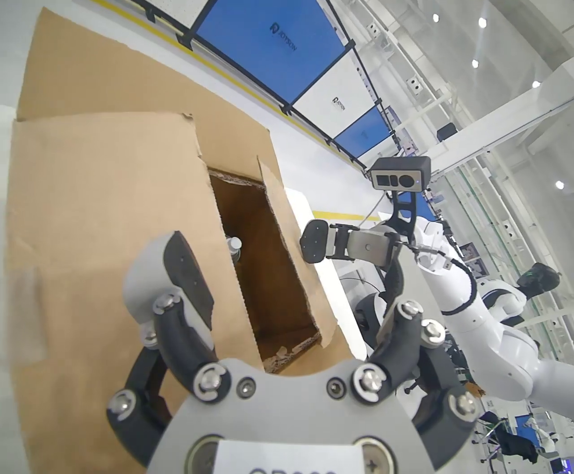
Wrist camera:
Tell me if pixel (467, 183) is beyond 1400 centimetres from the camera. Nope.
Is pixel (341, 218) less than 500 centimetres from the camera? Yep.
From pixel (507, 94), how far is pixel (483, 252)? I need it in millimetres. Roughly 4774 millimetres in a straight line.
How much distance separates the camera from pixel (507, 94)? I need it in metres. Pixel (507, 94) sits about 5.193 metres away.
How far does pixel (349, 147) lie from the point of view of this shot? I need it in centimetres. Somewhere near 468.1 centimetres.
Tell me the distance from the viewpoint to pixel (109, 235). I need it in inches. Approximately 5.4 inches.
